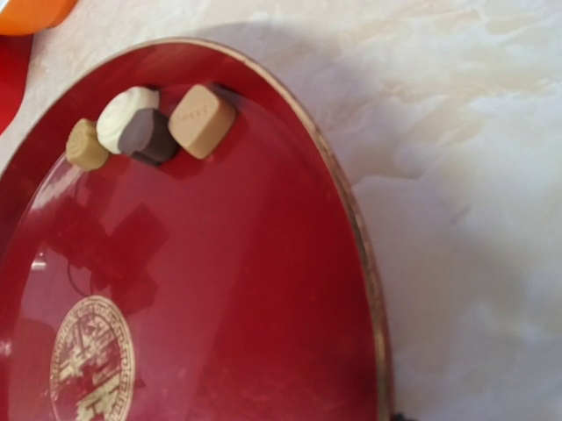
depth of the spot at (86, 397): 18.4 cm
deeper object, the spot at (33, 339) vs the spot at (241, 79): The spot at (33, 339)
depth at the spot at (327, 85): 15.9 cm
